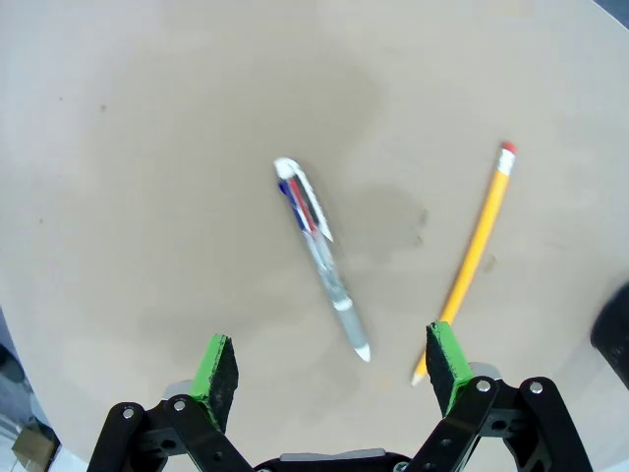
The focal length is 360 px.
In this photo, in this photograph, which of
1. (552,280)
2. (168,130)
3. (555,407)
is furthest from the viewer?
(552,280)

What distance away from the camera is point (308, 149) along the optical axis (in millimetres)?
178

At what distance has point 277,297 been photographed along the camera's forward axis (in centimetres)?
21.6

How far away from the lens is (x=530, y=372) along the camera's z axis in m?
0.26

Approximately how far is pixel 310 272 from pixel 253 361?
0.08 metres

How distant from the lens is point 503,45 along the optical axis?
15.3 cm

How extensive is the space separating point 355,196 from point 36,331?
28.0 centimetres

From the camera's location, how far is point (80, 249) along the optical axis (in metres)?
0.20

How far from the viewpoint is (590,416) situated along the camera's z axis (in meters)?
0.31

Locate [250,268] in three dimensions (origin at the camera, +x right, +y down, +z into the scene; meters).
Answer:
(-0.038, 0.016, 0.207)

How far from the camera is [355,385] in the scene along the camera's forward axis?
252mm

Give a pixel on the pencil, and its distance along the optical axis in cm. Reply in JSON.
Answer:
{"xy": [472, 256], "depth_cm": 20.1}

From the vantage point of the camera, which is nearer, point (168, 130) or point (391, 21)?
point (391, 21)

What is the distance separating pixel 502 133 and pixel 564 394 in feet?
0.95

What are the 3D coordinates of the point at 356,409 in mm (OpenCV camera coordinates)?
(34, 136, 264)

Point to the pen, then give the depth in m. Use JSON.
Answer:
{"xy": [319, 258], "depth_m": 0.198}

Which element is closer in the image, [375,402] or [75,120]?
[75,120]

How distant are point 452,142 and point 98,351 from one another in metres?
0.29

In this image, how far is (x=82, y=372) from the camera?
0.816 ft
